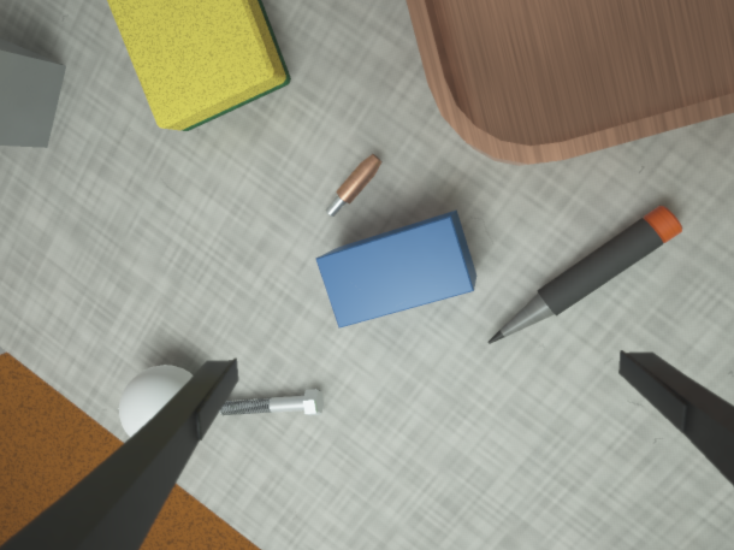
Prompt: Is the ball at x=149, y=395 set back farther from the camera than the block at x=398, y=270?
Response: Yes.

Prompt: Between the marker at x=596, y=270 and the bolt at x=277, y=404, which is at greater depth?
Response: The bolt.

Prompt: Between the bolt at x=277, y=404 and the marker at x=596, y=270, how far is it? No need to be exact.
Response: 0.17 meters.

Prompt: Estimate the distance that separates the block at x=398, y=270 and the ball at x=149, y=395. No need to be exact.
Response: 0.14 meters.

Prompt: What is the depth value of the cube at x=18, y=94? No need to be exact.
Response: 0.28 meters.

